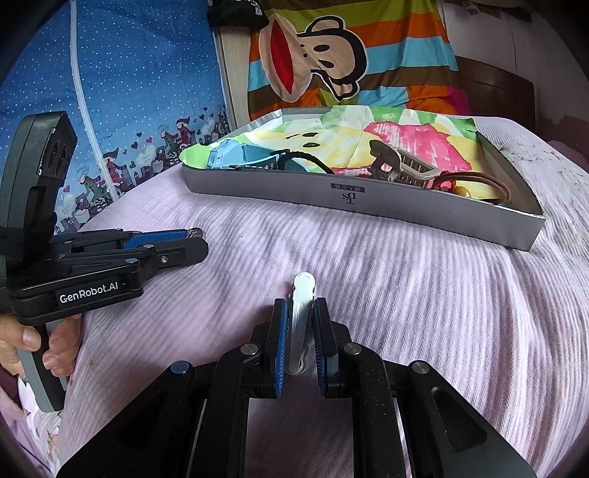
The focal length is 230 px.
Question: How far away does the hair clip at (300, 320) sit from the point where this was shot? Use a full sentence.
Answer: From the look of it, the hair clip at (300, 320) is 104 mm from the camera.

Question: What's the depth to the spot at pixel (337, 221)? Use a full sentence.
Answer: From the look of it, the spot at pixel (337, 221) is 154 mm from the camera.

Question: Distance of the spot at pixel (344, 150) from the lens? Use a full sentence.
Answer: The z-distance from the camera to the spot at pixel (344, 150) is 254 mm.

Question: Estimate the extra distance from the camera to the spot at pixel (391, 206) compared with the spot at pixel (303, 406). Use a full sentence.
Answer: With the spot at pixel (303, 406) set to zero depth, the spot at pixel (391, 206) sits at 62 mm.

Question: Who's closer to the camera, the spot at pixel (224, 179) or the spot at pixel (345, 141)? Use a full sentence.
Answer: Between the spot at pixel (224, 179) and the spot at pixel (345, 141), the one closer to the camera is the spot at pixel (224, 179).

